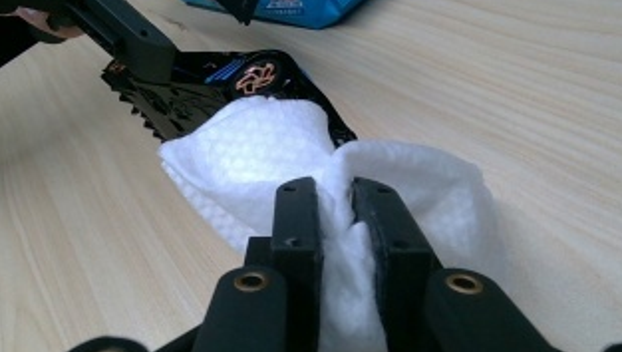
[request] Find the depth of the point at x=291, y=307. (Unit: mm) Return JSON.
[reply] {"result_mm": 74}
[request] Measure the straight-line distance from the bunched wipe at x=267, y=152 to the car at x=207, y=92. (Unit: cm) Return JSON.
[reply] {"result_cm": 6.7}
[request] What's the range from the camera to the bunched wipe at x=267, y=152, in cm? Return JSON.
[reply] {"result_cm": 11.4}
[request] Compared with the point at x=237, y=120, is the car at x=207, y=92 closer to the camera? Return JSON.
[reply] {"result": false}
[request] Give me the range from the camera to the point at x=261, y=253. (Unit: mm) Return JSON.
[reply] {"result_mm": 82}
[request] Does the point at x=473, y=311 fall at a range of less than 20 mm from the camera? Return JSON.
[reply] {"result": false}
